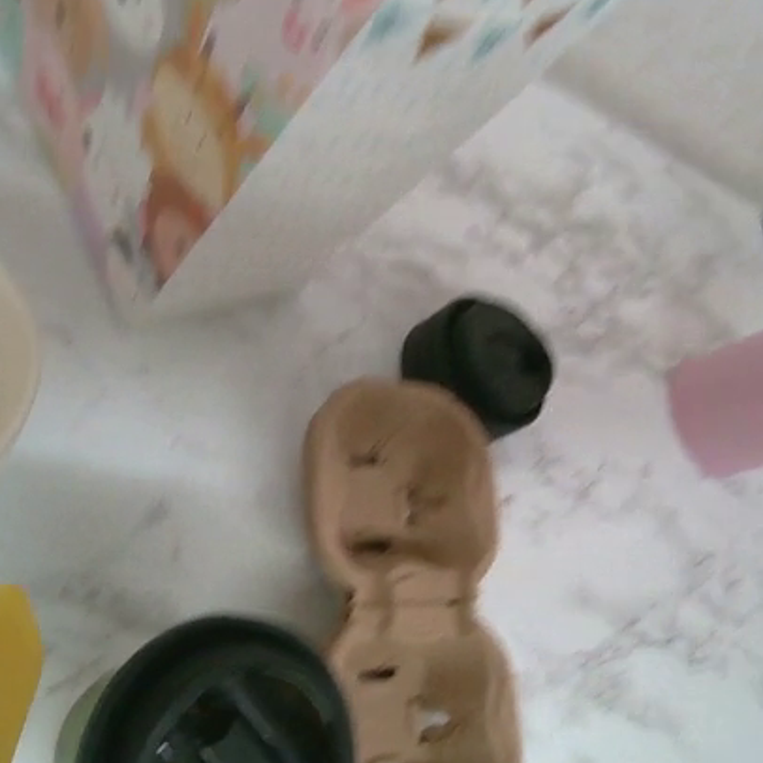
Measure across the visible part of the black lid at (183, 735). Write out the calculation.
True size ~ 8.1 cm
Edge pixels: (83, 735), (350, 735)
Size in the image = 350 - 83 = 267 px
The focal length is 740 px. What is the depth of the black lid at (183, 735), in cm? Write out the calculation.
Depth = focal length * true size / size in the image = 740 * 8.1 / 267 = 22.4 cm
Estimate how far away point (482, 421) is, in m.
0.43
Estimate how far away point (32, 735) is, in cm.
28.9
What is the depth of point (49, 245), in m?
0.35
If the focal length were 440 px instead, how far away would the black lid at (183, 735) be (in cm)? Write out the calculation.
Depth = focal length * true size / size in the image = 440 * 8.1 / 267 = 13.3 cm
